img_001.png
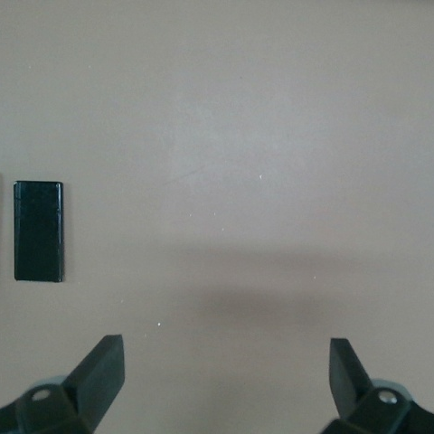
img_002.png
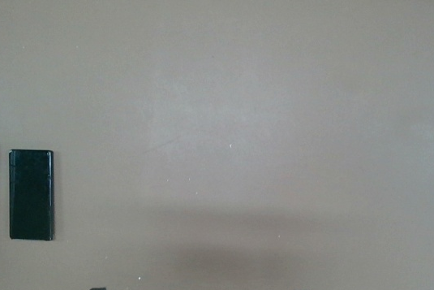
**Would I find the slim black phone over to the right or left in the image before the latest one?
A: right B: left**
B

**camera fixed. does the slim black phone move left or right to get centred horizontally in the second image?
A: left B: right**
B

